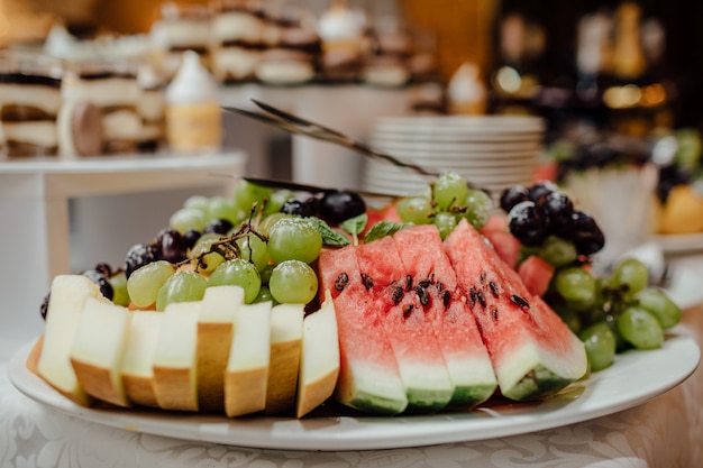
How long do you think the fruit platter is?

15.2 inches.

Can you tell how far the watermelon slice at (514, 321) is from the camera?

23.4 inches.

